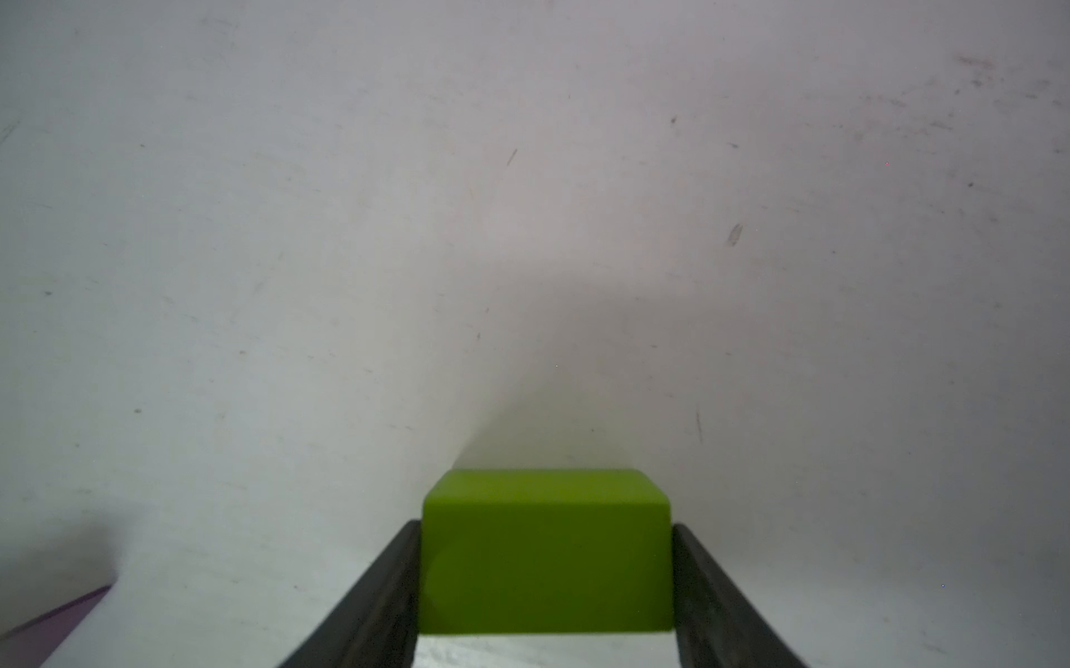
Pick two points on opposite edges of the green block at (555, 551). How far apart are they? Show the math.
Actual size ≈ 5.8 cm
Opposite edges: (421, 552), (670, 551)
Apparent size = √((670 - 421)² + (552 - 551)²) = 249 px
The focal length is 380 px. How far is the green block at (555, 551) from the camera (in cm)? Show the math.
Depth = focal length × actual size / apparent size = 380 × 5.8 / 249 = 8.9 cm
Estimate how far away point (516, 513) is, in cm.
8.7
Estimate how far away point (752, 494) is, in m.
0.123
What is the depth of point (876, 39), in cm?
14.6
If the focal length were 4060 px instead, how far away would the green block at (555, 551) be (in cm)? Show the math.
Depth = focal length × actual size / apparent size = 4060 × 5.8 / 249 = 94.6 cm
